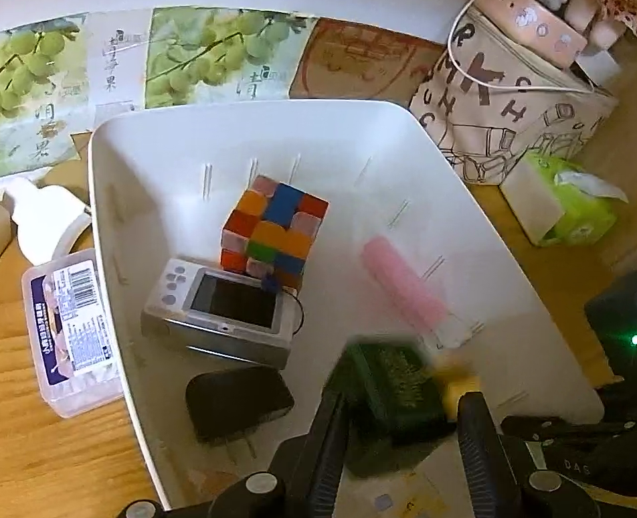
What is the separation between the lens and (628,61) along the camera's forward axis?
1.138 ft

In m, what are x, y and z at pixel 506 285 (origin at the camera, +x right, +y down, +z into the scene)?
(0.125, 0.017, 0.256)

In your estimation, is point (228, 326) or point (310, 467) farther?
point (228, 326)

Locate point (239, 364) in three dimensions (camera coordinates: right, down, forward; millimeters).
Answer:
(-49, 61, 238)

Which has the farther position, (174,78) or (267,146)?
(174,78)

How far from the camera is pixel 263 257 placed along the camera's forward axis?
25.1cm

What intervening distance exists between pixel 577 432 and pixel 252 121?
0.293 metres

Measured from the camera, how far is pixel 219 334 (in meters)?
0.229

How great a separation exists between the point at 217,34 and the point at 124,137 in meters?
0.164

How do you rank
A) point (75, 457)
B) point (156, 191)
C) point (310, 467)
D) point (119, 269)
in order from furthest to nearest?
point (156, 191) > point (119, 269) > point (75, 457) > point (310, 467)

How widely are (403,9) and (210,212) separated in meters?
0.284

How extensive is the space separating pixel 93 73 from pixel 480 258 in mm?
373

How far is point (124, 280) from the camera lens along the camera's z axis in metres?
0.253

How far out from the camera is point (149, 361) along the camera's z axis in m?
0.231

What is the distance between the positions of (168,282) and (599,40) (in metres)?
0.457

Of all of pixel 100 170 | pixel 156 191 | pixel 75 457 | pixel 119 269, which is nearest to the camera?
pixel 75 457

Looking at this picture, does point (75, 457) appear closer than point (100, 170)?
Yes

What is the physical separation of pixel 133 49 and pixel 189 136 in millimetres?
146

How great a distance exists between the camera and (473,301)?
0.282m

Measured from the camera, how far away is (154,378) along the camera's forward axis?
0.740ft

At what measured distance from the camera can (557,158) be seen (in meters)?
0.432

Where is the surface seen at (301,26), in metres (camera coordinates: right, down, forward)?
(-0.026, -0.223, 0.353)

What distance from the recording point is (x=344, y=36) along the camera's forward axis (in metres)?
0.384
